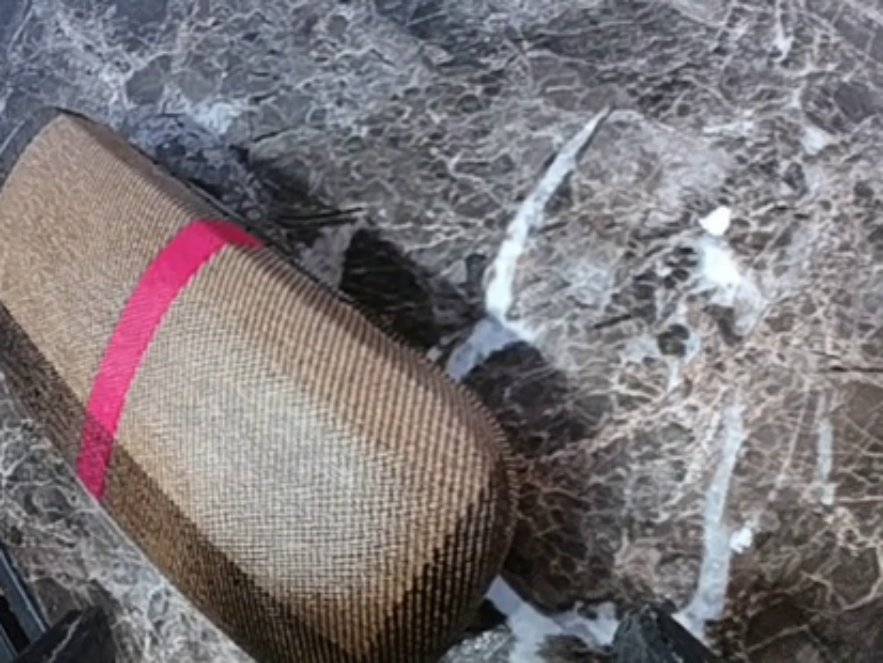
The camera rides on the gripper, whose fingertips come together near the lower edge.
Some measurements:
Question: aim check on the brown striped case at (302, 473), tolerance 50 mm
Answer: Yes

